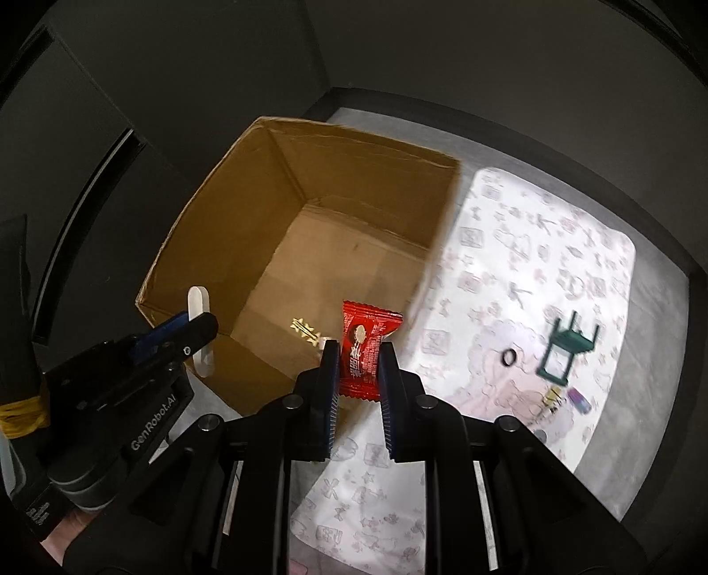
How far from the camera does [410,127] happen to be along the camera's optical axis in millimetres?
536

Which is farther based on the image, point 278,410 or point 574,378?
point 574,378

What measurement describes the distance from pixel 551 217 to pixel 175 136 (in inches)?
25.18

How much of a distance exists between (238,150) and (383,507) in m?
0.552

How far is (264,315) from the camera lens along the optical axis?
433mm

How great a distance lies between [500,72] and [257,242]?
480 mm

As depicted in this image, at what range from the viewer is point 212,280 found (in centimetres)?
35.3

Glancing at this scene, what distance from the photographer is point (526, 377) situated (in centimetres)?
33.5

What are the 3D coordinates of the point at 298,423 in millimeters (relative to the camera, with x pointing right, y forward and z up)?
(-16, 71, -41)

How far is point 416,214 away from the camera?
14.17 inches

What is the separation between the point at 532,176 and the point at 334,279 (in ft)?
1.467

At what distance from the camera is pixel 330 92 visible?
1.703 ft

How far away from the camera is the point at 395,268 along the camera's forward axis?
41.6 centimetres

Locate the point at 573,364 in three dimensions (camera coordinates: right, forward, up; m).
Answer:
(0.356, 0.320, -0.134)

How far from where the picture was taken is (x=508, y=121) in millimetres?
360

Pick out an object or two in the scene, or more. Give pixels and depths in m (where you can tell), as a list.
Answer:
- white patterned mat (531,274): 0.383 m
- green toy chair (569,350): 0.321 m
- black ring (509,357)
- purple capsule (579,400)
- grey floor (642,420)
- gold star strip (305,331): 0.410 m

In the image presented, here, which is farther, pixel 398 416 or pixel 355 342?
pixel 355 342

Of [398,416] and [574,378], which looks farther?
[574,378]
